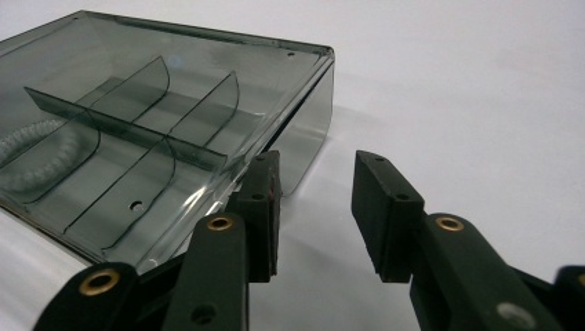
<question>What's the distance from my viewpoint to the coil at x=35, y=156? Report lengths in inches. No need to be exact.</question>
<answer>6 in</answer>
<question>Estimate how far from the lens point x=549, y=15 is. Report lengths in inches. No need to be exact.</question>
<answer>10 in</answer>
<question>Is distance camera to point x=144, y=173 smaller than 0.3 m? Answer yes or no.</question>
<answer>yes</answer>
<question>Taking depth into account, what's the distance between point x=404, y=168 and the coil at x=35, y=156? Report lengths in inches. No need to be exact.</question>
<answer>7 in</answer>
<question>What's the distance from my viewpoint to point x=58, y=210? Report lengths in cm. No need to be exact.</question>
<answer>15 cm</answer>
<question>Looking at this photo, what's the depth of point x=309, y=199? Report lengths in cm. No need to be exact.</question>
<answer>14 cm</answer>
